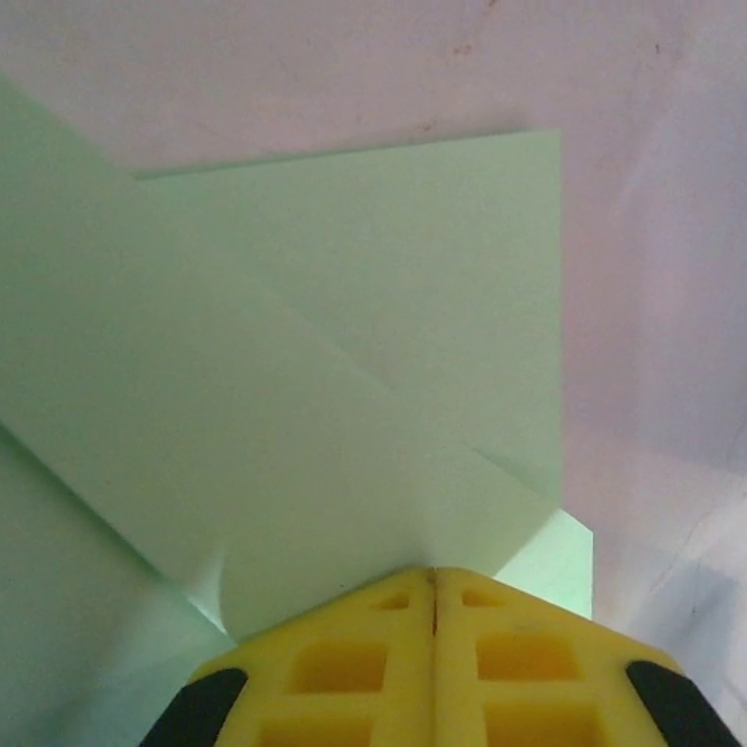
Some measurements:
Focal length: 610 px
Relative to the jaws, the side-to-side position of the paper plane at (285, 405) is 2cm left.
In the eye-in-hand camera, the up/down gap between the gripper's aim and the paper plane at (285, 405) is 4cm up.
